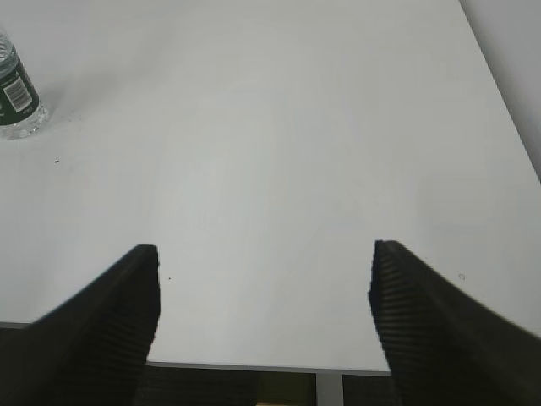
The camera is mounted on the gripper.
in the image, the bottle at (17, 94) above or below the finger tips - above
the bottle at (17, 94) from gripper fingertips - 392 mm
